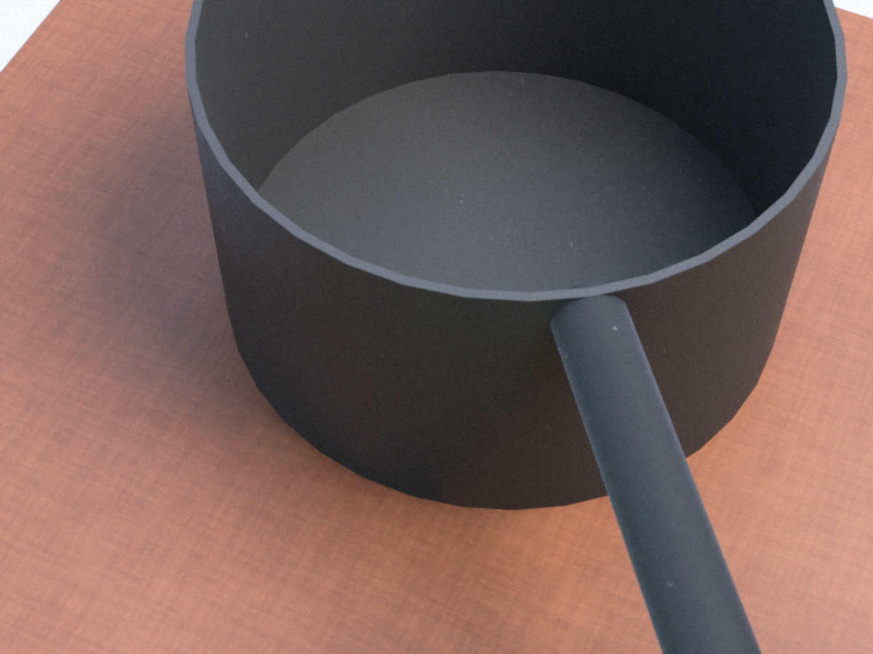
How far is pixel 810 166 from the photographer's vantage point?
0.551m

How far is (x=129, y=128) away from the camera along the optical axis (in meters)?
0.714

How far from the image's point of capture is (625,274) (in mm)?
669

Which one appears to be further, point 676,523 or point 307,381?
point 307,381

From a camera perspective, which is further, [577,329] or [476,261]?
[476,261]

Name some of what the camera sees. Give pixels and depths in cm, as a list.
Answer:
- pot (520, 203): 68.8 cm

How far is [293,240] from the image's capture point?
1.765 feet

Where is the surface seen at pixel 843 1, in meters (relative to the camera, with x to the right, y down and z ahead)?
(0.401, -0.321, 1.891)

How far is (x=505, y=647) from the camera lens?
0.587m

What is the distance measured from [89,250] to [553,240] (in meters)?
0.164

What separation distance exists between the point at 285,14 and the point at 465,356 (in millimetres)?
169

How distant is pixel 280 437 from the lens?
0.633m

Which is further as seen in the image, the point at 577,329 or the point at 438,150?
the point at 438,150

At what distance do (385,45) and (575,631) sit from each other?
0.235 meters

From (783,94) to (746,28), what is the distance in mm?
28

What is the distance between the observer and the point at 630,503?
18.64 inches

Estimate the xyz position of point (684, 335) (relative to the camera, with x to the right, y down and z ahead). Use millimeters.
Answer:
(72, 2, 558)

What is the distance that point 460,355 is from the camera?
0.547m
